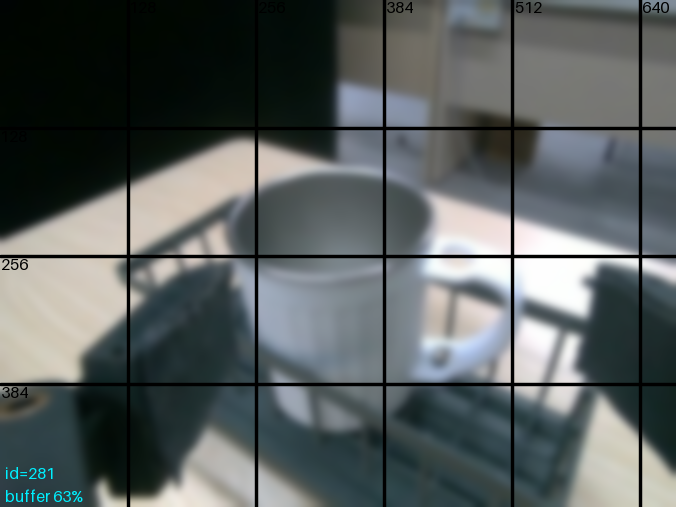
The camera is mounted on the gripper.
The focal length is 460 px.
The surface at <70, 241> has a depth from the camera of 46.0 cm.
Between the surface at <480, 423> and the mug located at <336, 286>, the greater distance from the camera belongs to the surface at <480, 423>.
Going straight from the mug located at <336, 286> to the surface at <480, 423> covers 13.2 cm.
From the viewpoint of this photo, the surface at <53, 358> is 33.9 cm away.
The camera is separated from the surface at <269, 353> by 19.3 cm.
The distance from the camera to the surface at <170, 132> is 118.1 cm.
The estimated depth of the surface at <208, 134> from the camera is 128.3 cm.
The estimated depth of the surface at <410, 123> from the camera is 236.0 cm.
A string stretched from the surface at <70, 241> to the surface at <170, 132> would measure 79.6 cm.
